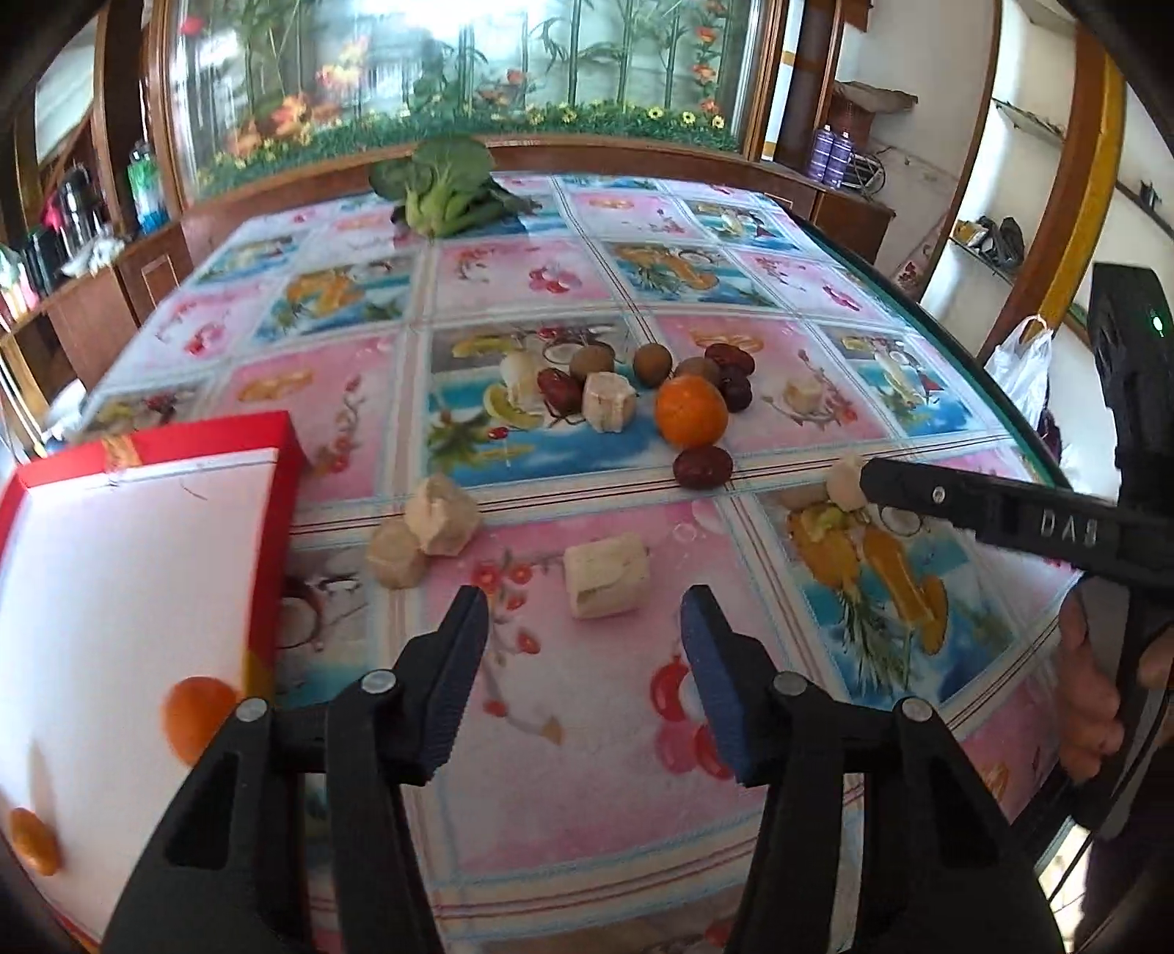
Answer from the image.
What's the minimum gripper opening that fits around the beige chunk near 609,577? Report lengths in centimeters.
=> 2.8
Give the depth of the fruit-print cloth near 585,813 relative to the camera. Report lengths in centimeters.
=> 10.6
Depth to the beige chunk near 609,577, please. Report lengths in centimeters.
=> 14.0
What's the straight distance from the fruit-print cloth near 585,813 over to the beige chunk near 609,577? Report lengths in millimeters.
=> 75
